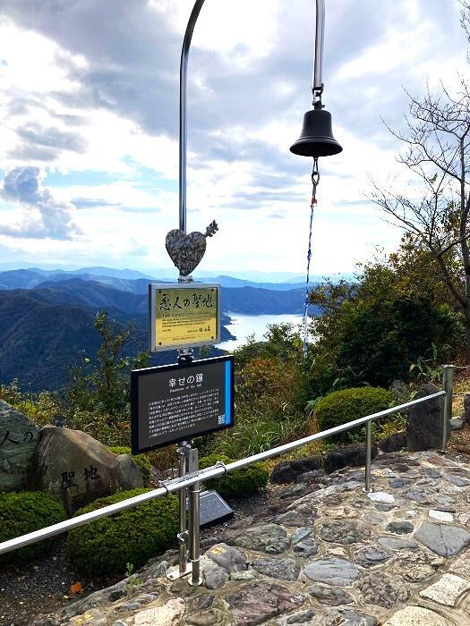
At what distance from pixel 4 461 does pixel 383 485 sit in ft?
13.2

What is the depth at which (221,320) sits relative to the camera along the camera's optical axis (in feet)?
12.0

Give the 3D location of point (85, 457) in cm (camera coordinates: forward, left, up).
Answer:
(589, 169, -164)

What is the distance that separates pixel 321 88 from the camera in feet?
13.9

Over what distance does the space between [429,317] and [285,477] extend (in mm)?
5832

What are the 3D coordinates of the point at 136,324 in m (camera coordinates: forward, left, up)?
(15.98, 3.03, -0.34)

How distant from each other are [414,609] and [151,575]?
1.85 meters

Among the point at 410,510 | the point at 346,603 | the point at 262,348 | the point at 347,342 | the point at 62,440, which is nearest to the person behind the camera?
the point at 346,603

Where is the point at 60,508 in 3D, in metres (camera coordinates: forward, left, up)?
(5.36, 1.80, -2.02)

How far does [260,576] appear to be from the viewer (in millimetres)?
3402

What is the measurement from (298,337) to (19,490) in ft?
42.7

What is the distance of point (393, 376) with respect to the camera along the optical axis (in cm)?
1036

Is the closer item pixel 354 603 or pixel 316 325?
pixel 354 603

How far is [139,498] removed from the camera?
291 centimetres

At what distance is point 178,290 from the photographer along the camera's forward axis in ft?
11.0

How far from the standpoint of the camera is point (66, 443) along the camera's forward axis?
19.2 feet

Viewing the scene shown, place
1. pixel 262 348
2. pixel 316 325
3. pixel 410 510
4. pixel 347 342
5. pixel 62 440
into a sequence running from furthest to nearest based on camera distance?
pixel 262 348 → pixel 316 325 → pixel 347 342 → pixel 62 440 → pixel 410 510

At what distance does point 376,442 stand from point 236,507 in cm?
223

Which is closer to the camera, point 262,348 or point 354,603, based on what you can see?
point 354,603

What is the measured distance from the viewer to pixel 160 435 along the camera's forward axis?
3.25 m

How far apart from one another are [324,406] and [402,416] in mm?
1202

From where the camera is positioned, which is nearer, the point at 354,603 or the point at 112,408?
the point at 354,603

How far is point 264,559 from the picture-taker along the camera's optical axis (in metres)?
3.63
